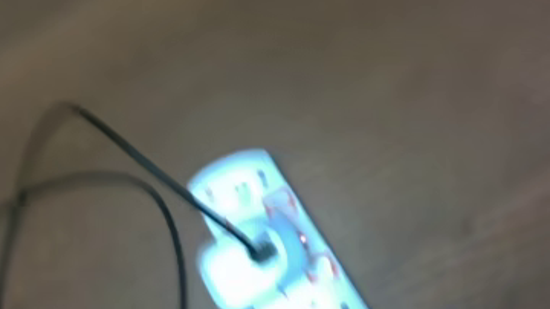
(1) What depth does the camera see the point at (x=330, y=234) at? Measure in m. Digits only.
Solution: 0.365
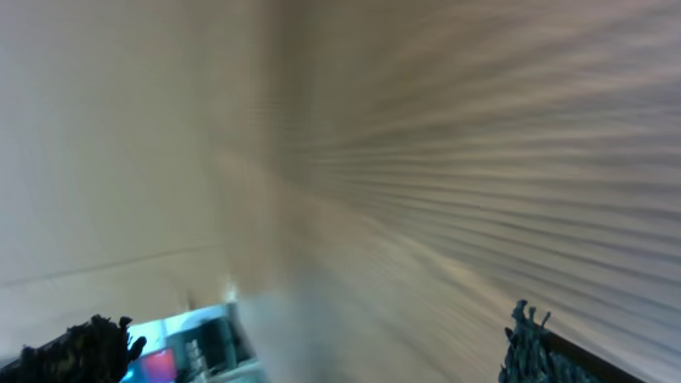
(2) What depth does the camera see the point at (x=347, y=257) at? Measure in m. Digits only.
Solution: 0.350
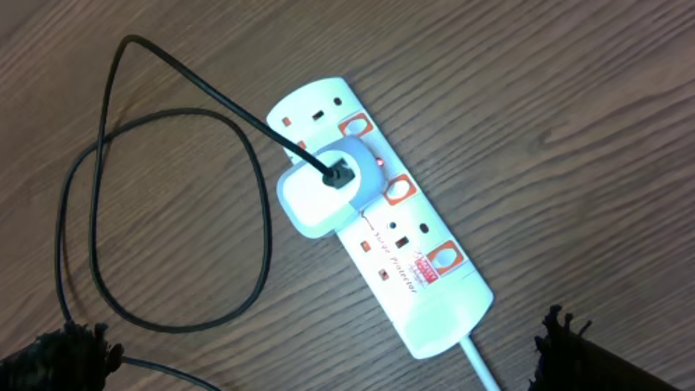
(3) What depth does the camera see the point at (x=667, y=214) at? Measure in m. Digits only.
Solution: 0.293
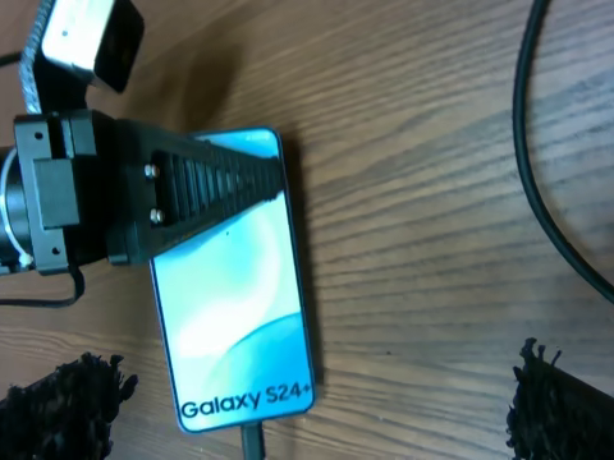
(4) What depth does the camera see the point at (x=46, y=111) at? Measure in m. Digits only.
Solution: 0.190
